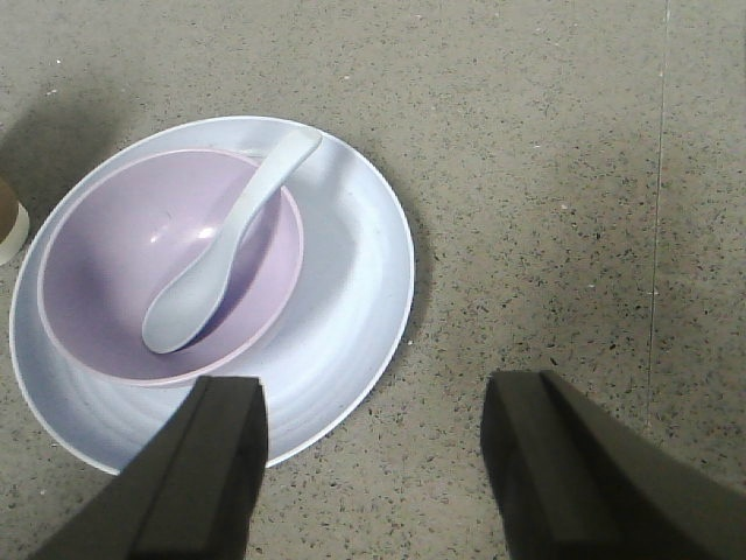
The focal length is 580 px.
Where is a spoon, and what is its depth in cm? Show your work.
Location: (190, 298)
Edge pixels: (150, 348), (320, 134)
Size in pixels = √((320 − 150)² + (348 − 134)²) = 273 px
Physical size ≈ 15.0 cm
Depth = focal length × physical size ÷ size in pixels = 580 × 15.0 ÷ 273 = 31.9 cm
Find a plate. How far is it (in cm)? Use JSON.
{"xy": [330, 350], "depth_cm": 32.1}
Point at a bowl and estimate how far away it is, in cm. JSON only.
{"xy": [141, 224], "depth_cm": 34.2}
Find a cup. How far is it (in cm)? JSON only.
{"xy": [14, 216], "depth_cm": 37.1}
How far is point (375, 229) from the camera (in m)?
0.35
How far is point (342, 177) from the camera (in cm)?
36.3
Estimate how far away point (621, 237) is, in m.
0.35
